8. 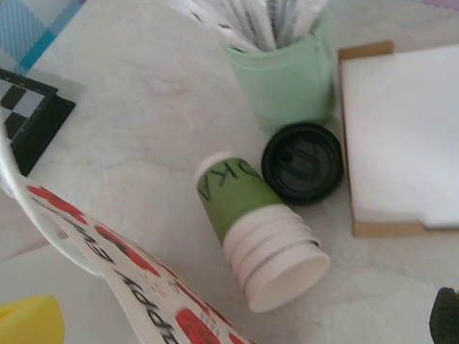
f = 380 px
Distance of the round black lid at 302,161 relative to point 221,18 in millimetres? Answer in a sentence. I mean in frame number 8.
Taking depth into account, point 221,18 and the round black lid at 302,161 are 189 mm apart.
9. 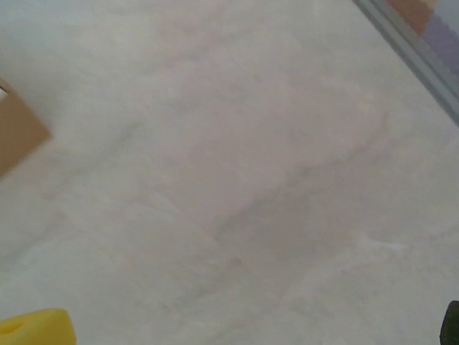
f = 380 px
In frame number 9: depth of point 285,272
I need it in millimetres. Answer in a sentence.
The camera sees point 285,272 at a depth of 246 mm.
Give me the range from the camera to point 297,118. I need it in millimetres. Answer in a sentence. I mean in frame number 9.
The camera's distance to point 297,118 comes out to 310 mm.
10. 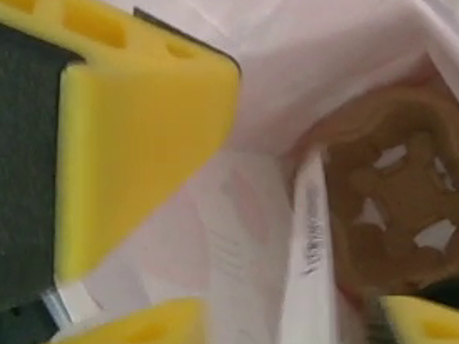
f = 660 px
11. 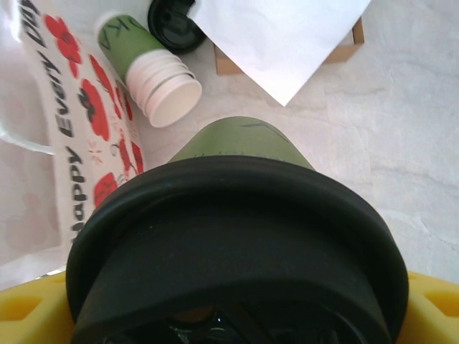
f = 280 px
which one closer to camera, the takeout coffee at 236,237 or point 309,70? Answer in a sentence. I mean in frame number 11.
Of the two, the takeout coffee at 236,237 and point 309,70, the one nearest the camera is the takeout coffee at 236,237.
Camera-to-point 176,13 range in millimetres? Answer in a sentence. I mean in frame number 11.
The camera is separated from point 176,13 by 421 mm.
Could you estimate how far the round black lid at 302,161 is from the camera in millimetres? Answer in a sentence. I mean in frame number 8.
The z-distance from the camera to the round black lid at 302,161 is 421 mm.
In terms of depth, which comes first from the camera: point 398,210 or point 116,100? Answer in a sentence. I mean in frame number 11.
Of point 116,100 and point 398,210, the one nearer the lens is point 116,100.
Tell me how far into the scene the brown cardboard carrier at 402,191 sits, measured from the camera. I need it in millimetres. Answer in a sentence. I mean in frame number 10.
The distance between the lens and the brown cardboard carrier at 402,191 is 385 mm.
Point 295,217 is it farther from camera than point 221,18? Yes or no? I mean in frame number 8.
Yes.
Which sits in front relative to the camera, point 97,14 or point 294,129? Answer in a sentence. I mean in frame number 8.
Out of point 97,14 and point 294,129, closest to the camera is point 294,129.
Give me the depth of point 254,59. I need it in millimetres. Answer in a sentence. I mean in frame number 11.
The distance between the lens and point 254,59 is 381 mm.
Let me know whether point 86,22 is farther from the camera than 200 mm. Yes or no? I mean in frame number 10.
No.
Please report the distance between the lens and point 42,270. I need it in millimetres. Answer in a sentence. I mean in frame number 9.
The depth of point 42,270 is 268 mm.
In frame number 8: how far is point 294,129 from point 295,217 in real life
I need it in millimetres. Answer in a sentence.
Point 294,129 lies at a distance from point 295,217 of about 110 mm.
